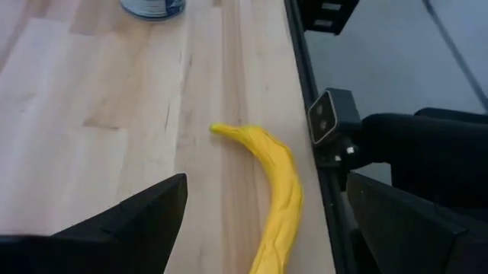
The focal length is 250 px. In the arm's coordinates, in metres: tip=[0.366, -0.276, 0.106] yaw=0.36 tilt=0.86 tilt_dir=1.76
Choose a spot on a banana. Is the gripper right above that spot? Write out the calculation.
Banana: at (276, 186)
Where the gripper would land: (233, 224)
Offset right in the image ≈ 0.031 m
Offset up in the image ≈ 0.026 m
Image right, in the arm's axes = (cos(yaw), sin(yaw)) = (cos(0.36), sin(0.36)) = (0.936, 0.352)
Image up, in the arm's axes = (-sin(yaw), cos(yaw)) = (-0.352, 0.936)
Move = offset right × image right + offset up × image up = 0.031 × (0.936, 0.352) + 0.026 × (-0.352, 0.936) = (0.020, 0.035) m
New position = tip + move = (0.366, -0.276) + (0.020, 0.035) = (0.386, -0.241) m
Distance to move = √(0.020² + 0.035²) = 0.040 m
Lined up (within 0.02 m)? 0.040 ≥ 0.02, so no
